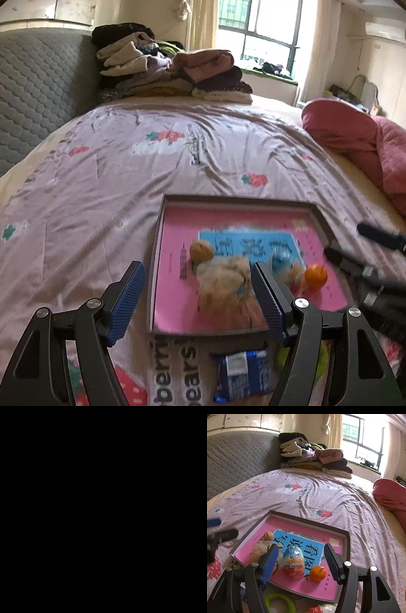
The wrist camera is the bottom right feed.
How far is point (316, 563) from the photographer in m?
0.220

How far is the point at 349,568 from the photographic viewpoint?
0.065 metres

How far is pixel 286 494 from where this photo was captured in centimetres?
50.5

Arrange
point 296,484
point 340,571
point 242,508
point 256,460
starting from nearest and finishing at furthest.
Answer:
1. point 340,571
2. point 242,508
3. point 296,484
4. point 256,460

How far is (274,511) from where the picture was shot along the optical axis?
1.133ft

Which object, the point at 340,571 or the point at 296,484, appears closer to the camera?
the point at 340,571

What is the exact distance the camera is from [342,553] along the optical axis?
0.247m

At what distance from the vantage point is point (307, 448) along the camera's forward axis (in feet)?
3.756

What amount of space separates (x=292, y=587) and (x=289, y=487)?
0.527 metres

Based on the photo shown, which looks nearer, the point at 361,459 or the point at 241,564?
the point at 241,564

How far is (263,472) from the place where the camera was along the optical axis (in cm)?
95.0

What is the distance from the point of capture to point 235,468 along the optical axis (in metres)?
0.587

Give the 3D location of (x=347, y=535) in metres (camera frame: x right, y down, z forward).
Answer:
(0.137, 0.072, 0.287)

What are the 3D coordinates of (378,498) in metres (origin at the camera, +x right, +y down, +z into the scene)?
(0.582, -0.136, 0.587)

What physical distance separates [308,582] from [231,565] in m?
0.219

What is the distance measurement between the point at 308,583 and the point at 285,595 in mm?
64

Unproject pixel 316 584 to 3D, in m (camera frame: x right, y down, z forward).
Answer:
(0.025, 0.163, 0.173)

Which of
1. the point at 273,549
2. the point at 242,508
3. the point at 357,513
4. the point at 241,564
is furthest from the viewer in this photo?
the point at 357,513

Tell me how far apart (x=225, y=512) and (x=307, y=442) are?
4.536 feet

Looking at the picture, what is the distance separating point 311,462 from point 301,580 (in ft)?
4.118

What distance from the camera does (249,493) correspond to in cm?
49.0

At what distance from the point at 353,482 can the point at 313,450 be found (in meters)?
0.869

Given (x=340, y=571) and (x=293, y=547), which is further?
(x=293, y=547)
